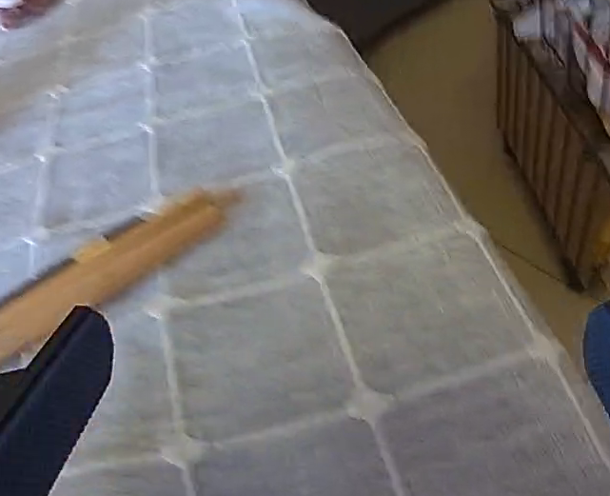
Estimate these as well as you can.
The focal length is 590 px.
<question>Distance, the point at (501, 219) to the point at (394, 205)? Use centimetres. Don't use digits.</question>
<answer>forty-three centimetres</answer>
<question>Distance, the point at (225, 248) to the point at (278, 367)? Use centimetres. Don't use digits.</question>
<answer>seven centimetres</answer>
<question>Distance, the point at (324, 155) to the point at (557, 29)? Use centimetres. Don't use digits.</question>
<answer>twenty-nine centimetres</answer>
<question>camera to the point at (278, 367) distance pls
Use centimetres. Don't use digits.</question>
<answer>twenty-three centimetres</answer>
